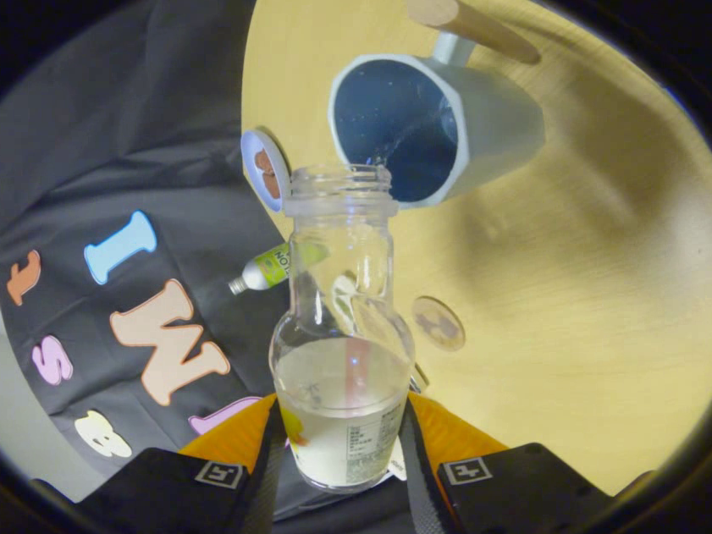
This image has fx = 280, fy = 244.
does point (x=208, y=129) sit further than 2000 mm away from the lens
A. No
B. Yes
A.

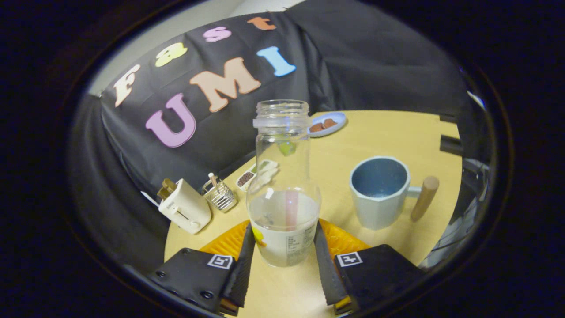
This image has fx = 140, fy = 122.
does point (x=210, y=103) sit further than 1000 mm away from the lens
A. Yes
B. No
B.

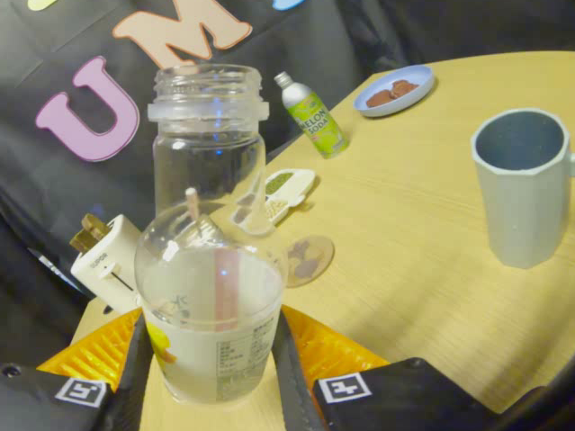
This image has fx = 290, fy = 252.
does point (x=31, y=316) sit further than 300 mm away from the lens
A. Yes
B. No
A.

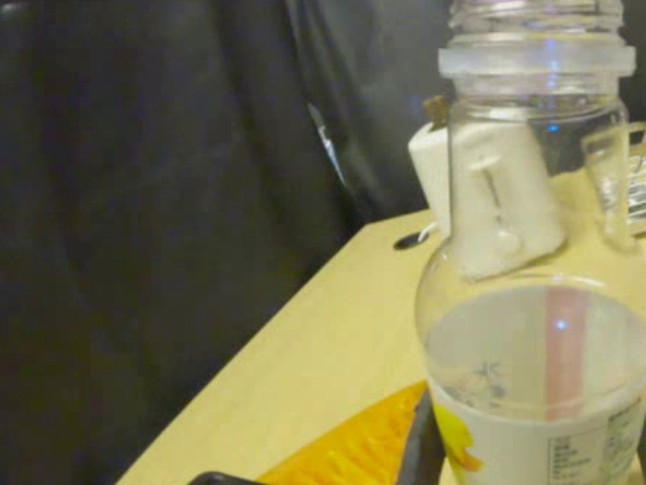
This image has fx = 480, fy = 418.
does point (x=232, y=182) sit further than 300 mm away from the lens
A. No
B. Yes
B.

